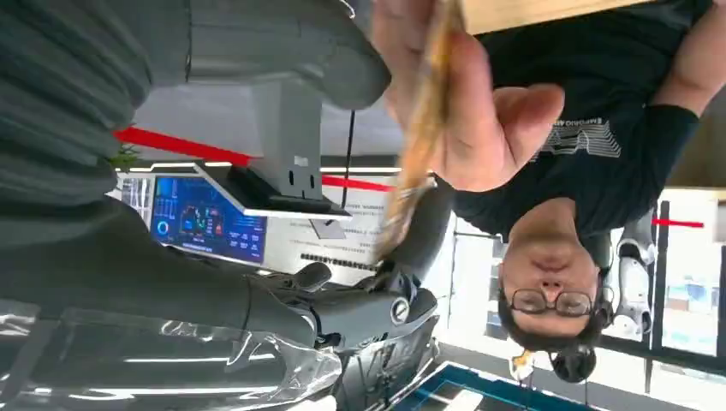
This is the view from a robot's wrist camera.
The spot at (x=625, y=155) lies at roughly 0.73 m from the camera.
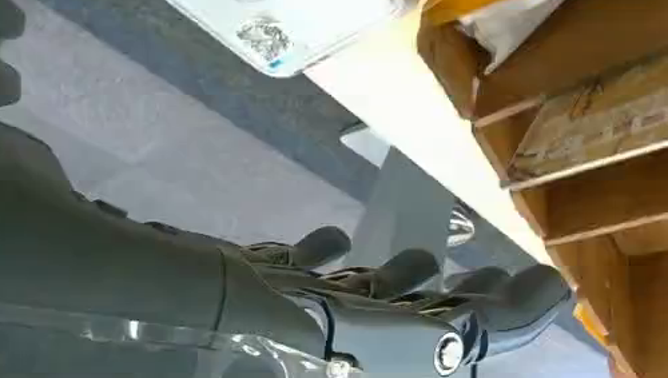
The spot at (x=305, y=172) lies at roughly 1.75 m from the camera.
